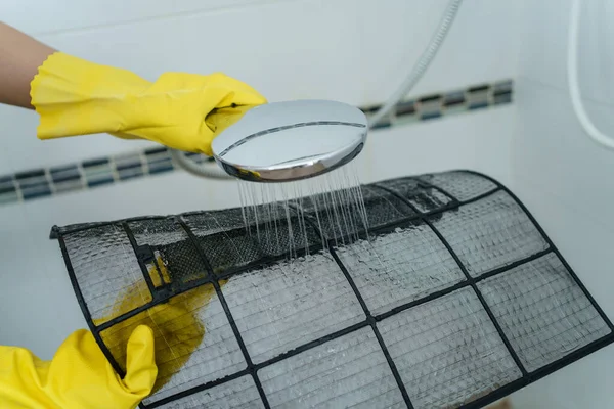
Q: Check whether the yellow rubber glove near (134, 103) lies at a greater depth than the spot at (14, 144). True or false?
A: False.
Q: Check whether the spot at (611, 297) lies at a greater depth than the chrome showerhead. True or false?
A: True.
Q: Check whether the spot at (336, 40) lies at a greater depth than the spot at (258, 224). True or false?
A: True.
